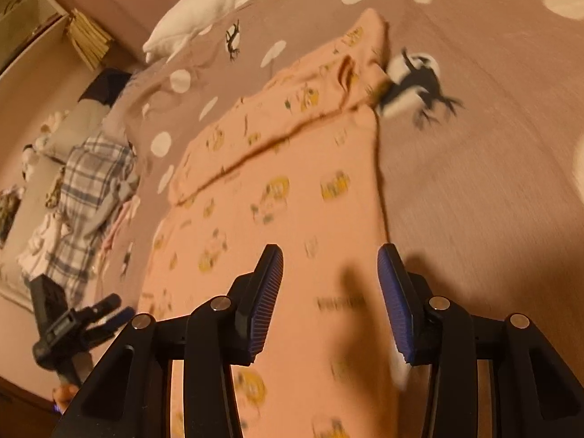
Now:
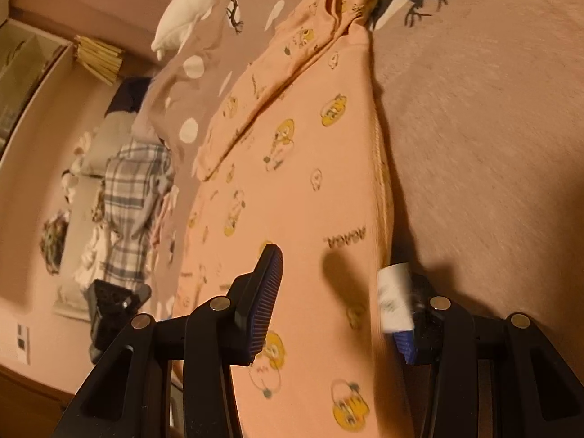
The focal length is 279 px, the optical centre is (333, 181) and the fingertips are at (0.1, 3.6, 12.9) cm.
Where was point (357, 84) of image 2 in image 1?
[363, 170]
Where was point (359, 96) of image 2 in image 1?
[363, 183]
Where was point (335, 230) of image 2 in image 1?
[327, 295]
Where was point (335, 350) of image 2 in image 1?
[317, 390]
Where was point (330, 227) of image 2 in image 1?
[321, 293]
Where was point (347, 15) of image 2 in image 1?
[357, 91]
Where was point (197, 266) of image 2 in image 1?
[160, 290]
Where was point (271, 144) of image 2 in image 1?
[262, 195]
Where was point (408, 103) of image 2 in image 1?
[408, 202]
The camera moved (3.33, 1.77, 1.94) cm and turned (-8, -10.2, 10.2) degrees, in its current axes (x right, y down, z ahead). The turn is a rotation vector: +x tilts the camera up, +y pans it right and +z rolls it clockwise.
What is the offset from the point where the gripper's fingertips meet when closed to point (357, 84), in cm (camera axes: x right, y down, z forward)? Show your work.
In image 1: (363, 170)
Lens distortion: small
With the camera's turn undone = (363, 170) rotated by (8, 10.2, -10.2) degrees = (409, 119)
Disparity in x = 409 - 357 = 52 px
Pixels from centre = 409 - 333 = 76 px
Depth = (focal length × move right - pixels from centre × move ahead) / disparity = (279 × 3.33 - 76 × 1.94) / 52 = (929.07 - 147.44) / 52 = 781.63 / 52 = 15.0 cm
Right of the camera ≈ 1.4 cm
Down from the camera ≈ -5.4 cm
Offset = (right, down, depth) - fingertips = (1.4, -5.4, 15.0) - (0.1, 3.6, 12.9) = (1.3, -9.0, 2.1) cm
Between the fingers? no
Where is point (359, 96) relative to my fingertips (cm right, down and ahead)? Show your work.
In image 1: (363, 183)
Lens distortion: small
With the camera's turn undone = (363, 183) rotated by (8, 10.2, -10.2) degrees = (411, 133)
Disparity in x = 411 - 359 = 52 px
Pixels from centre = 411 - 333 = 78 px
Depth = (focal length × move right - pixels from centre × move ahead) / disparity = (279 × 3.33 - 78 × 1.94) / 52 = (929.07 - 151.32) / 52 = 777.75 / 52 = 15.0 cm
Right of the camera ≈ 1.5 cm
Down from the camera ≈ -4.7 cm
Offset = (right, down, depth) - fingertips = (1.5, -4.7, 15.0) - (0.1, 3.6, 12.9) = (1.4, -8.3, 2.1) cm
Between the fingers? no
